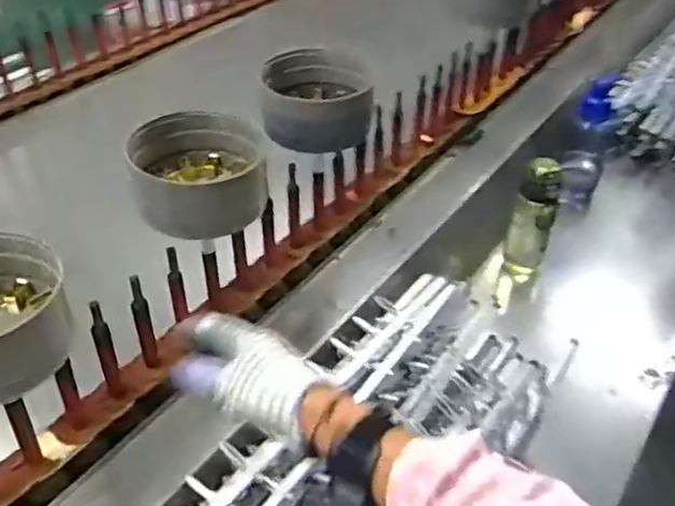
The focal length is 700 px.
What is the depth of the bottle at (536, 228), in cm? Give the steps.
Edge pixels: (551, 157), (514, 281)
Real span ≈ 21.7 cm
Apparent span = √((551 - 514)² + (281 - 157)²) = 129 px
Depth = focal length · real span / apparent span = 700 · 21.7 / 129 = 117.8 cm
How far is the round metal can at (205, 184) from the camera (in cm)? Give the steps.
Edge pixels: (129, 175), (267, 175)
Real span ≈ 14.3 cm
Apparent span = 267 - 129 = 138 px
Depth = focal length · real span / apparent span = 700 · 14.3 / 138 = 72.5 cm
